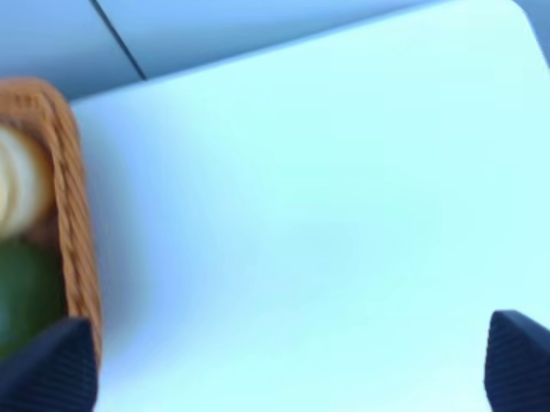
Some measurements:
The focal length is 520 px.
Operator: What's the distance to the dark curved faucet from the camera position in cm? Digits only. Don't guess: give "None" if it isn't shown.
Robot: None
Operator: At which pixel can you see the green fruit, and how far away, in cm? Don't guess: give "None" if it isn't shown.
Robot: (x=21, y=293), 28.0 cm
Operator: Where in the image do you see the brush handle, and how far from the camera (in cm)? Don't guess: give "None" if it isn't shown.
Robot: None
